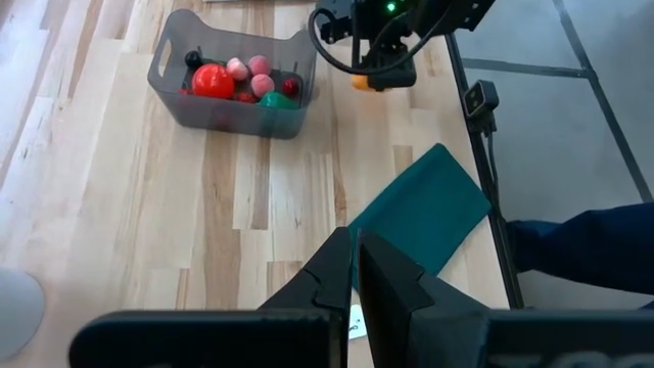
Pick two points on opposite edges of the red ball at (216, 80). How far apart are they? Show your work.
Physical size ~ 5.3 cm
Opposite edges: (192, 78), (233, 82)
Size in pixels = sqrt((233 - 192)**2 + (82 - 78)**2) = 41 px
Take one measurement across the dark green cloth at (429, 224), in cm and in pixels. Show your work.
Physical size ~ 12.1 cm
Opposite edges: (390, 185), (454, 249)
Size in pixels = sqrt((454 - 390)**2 + (249 - 185)**2) = 91 px
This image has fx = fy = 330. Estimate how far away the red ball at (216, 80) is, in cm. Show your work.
Distance from the camera = focal length * physical size / size in pixels = 330 * 5.3 / 41 = 42.7 cm
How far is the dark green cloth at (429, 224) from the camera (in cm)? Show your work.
Distance from the camera = focal length * physical size / size in pixels = 330 * 12.1 / 91 = 43.9 cm
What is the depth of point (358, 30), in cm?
38.0
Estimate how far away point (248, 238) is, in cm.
41.1
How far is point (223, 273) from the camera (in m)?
0.390
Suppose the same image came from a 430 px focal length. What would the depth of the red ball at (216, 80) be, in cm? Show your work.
Distance from the camera = focal length * physical size / size in pixels = 430 * 5.3 / 41 = 55.6 cm
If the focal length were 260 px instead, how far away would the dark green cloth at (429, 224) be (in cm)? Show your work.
Distance from the camera = focal length * physical size / size in pixels = 260 * 12.1 / 91 = 34.6 cm
